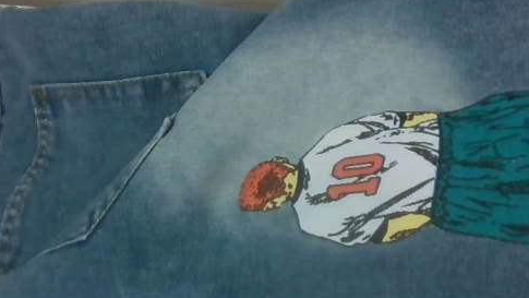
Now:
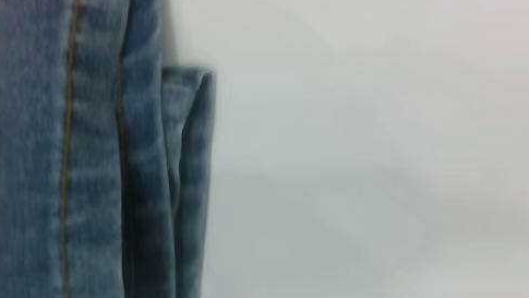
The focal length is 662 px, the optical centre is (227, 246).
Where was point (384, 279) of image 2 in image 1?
out of view
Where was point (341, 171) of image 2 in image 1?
out of view
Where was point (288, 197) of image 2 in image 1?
out of view
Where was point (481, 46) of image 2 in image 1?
out of view
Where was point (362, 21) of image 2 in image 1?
out of view
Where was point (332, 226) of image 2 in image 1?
out of view
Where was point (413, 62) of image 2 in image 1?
out of view
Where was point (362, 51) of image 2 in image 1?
out of view
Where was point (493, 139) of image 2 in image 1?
out of view
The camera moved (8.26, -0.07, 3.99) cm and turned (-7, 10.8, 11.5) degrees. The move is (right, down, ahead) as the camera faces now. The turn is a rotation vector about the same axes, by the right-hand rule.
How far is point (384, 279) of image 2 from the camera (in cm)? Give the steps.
In image 1: out of view, so can't triangulate
Depth ≈ 19.5 cm
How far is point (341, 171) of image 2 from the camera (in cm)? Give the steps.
In image 1: out of view, so can't triangulate
Depth ≈ 20.4 cm
